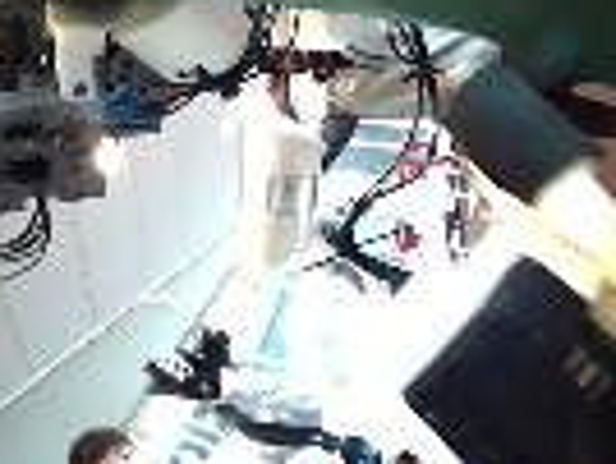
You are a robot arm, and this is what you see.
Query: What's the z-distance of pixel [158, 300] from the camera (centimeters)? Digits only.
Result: 276.5
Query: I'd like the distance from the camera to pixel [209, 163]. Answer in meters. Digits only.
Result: 3.153
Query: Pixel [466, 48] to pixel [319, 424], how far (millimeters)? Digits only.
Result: 1048
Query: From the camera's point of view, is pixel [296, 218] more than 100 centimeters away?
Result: no
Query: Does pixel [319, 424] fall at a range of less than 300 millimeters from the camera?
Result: no
